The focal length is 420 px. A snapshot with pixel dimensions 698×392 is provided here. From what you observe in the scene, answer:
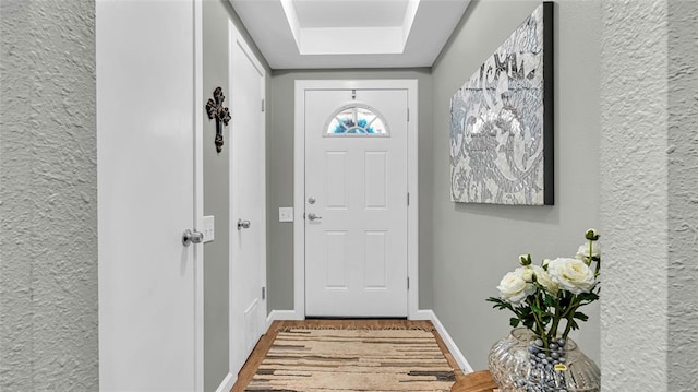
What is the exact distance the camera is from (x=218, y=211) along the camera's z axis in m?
2.20

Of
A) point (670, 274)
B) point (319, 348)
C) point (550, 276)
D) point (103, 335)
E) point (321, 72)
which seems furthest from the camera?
point (321, 72)

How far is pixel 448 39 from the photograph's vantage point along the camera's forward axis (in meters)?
2.97

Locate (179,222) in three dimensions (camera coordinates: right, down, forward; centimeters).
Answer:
(-67, 10, 168)

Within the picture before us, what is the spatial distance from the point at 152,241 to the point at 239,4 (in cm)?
158

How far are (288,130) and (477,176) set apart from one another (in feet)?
6.43

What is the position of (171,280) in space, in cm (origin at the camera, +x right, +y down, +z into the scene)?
(-67, 32, 161)

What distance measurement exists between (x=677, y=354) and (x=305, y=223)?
10.7 feet

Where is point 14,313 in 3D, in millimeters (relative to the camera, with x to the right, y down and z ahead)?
(-410, 144, 521)

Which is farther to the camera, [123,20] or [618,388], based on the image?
[123,20]

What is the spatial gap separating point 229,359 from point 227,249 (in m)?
0.62

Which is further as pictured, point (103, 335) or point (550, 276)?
point (103, 335)

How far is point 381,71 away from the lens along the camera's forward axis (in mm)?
3656

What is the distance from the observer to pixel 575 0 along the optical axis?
1.31 m

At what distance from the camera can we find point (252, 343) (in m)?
2.94

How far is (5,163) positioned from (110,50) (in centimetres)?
84

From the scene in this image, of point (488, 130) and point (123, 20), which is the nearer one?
point (123, 20)

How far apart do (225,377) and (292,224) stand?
1541 mm

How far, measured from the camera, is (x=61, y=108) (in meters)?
0.58

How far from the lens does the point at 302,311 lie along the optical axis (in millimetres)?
3662

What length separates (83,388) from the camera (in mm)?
643

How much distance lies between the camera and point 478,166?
2133 millimetres

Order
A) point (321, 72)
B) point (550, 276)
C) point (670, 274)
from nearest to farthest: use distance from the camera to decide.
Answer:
point (670, 274), point (550, 276), point (321, 72)
